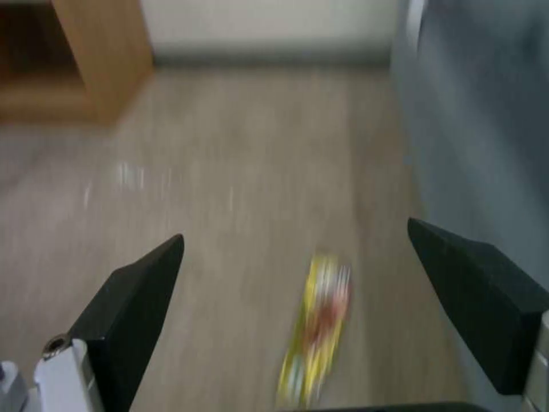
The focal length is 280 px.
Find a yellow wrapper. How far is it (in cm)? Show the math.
Position in the image: (317, 331)
Endpoints: (294, 327), (338, 339)
Span in pixels = √((338 − 294)² + (339 − 327)²) = 46 px
Real span ≈ 6.5 cm
Depth = focal length × real span / span in pixels = 280 × 6.5 / 46 = 39.6 cm
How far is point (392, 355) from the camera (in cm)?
40.2
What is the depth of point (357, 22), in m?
0.869
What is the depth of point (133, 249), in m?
0.547
